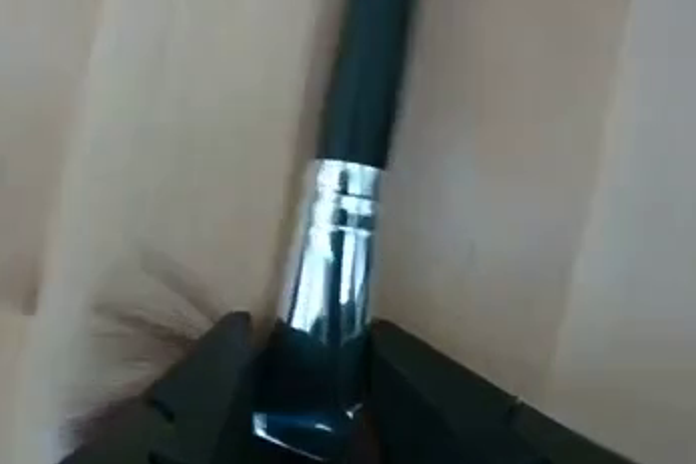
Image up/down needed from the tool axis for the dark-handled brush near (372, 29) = Up.
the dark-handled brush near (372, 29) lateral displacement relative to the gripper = 0.5cm right.
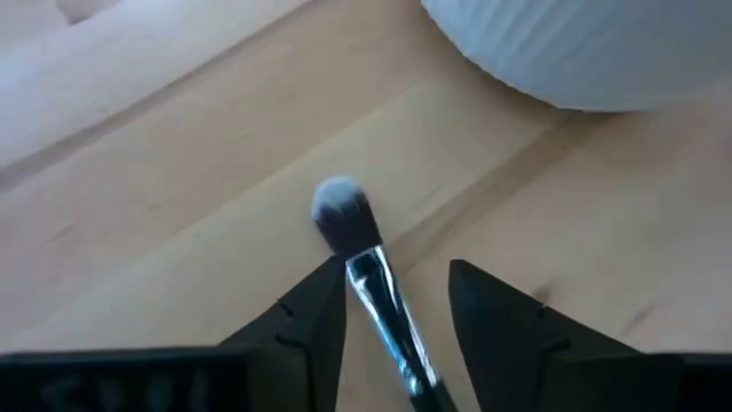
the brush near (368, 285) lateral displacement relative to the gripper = 1.0cm left.
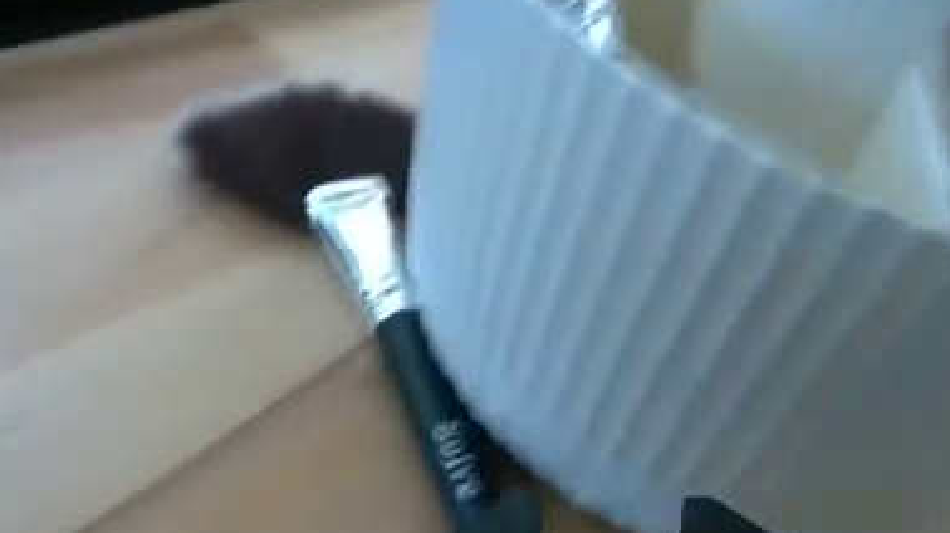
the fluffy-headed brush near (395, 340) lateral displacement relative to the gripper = 4.2cm left.
